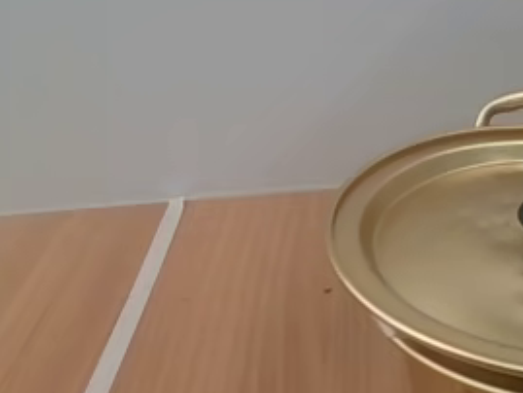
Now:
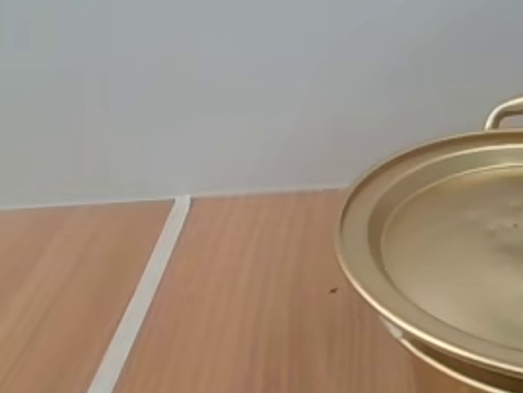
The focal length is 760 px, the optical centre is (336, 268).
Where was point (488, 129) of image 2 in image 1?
[479, 126]
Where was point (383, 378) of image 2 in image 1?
[379, 377]
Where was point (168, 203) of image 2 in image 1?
[161, 206]
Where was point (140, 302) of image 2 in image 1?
[135, 306]
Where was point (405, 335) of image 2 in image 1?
[398, 334]
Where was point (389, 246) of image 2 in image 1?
[382, 245]
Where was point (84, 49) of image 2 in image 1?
[74, 53]
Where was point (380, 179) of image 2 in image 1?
[371, 179]
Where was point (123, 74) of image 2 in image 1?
[114, 78]
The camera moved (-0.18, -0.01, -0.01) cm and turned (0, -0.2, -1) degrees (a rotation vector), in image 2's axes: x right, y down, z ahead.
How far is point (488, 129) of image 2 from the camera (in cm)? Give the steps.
Same point in image 1: (479, 126)
Lens distortion: small
With the camera's turn undone = (479, 126) rotated by (0, 0.2, 1) degrees = (484, 128)
Parallax in x = 484 − 488 = -4 px, too small to triangulate
Depth by eye ≈ 34.1 cm
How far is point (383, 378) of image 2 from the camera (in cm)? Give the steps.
Same point in image 1: (379, 377)
Lens distortion: small
With the camera's turn undone = (379, 377) rotated by (0, 0.2, 1) degrees = (380, 378)
Parallax in x = 380 − 383 = -3 px, too small to triangulate
Depth by eye ≈ 33.1 cm
